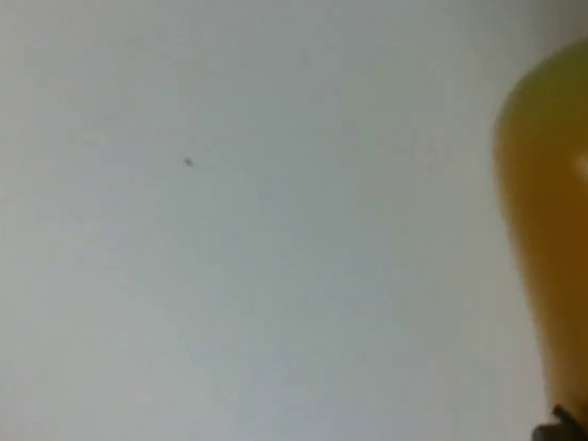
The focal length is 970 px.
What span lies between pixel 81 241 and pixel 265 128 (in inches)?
1.26

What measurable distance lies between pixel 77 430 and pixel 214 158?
0.163 ft

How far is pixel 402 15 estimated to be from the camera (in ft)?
0.462

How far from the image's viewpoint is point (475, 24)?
0.141 meters

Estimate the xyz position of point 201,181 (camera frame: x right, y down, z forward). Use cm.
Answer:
(-1.4, -0.6, 14.8)

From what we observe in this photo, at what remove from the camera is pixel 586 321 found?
0.363ft

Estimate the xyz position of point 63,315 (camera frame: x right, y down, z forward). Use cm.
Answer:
(-3.4, 1.5, 15.4)

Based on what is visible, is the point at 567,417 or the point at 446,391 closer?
the point at 567,417

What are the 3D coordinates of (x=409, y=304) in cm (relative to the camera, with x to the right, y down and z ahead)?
(1.8, 1.3, 15.5)

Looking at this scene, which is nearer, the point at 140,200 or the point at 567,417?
the point at 567,417

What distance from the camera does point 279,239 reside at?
0.494 feet

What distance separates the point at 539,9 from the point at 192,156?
0.182ft

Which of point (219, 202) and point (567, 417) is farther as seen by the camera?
point (219, 202)

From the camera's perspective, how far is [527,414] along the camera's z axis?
0.529 ft

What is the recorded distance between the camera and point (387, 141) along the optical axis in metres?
0.146

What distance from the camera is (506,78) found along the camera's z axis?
0.143 metres

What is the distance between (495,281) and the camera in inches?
6.04

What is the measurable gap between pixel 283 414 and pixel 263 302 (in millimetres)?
20

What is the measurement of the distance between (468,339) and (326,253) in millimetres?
28

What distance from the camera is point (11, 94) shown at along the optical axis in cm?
14.4
